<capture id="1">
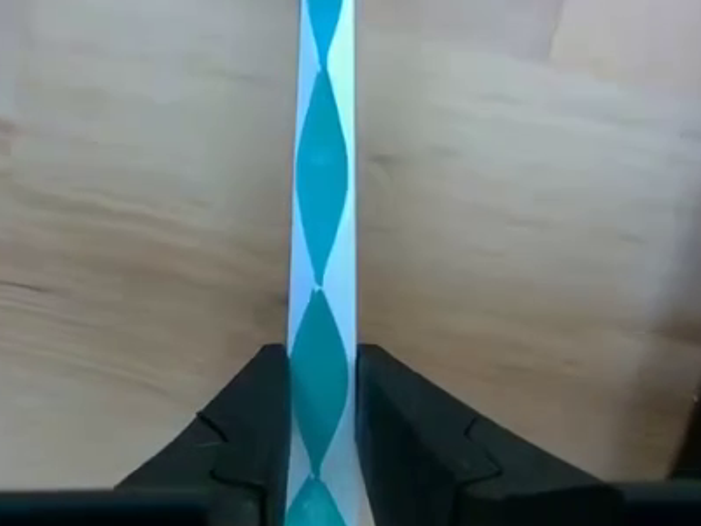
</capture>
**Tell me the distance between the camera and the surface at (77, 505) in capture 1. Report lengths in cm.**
3.3 cm.

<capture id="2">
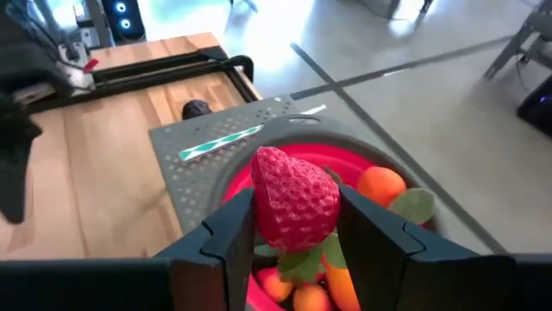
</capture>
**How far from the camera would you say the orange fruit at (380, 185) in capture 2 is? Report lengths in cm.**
25.2 cm.

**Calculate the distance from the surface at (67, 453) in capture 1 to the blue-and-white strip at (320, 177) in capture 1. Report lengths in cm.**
8.2 cm.

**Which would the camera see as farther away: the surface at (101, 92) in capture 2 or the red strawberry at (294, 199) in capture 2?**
The surface at (101, 92) in capture 2.

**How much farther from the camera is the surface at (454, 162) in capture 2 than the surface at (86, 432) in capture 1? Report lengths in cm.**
164.7 cm.

